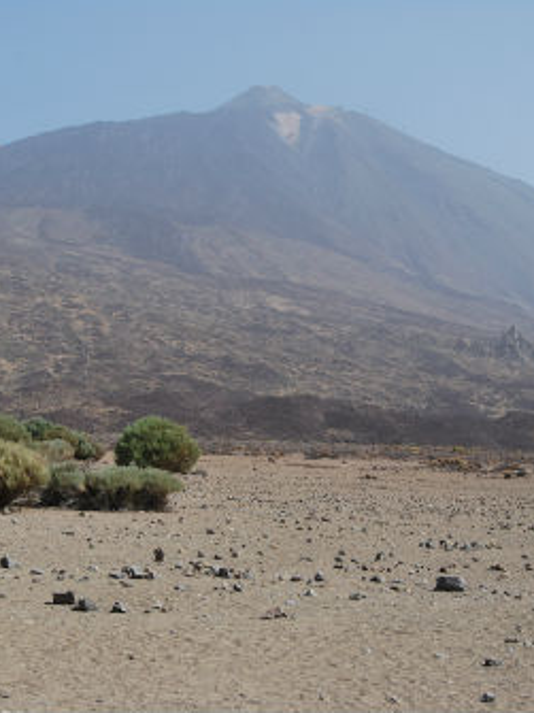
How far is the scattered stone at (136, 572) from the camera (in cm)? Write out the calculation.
Opposite edges: (121, 571), (154, 573)
Physical size ≈ 31.6 cm
Size in the image = √((154 − 121)² + (573 − 571)²) = 33 px
Focal length ≈ 990 px
Distance from the camera = focal length × physical size / size in the image = 990 × 31.6 / 33 = 948.0 cm
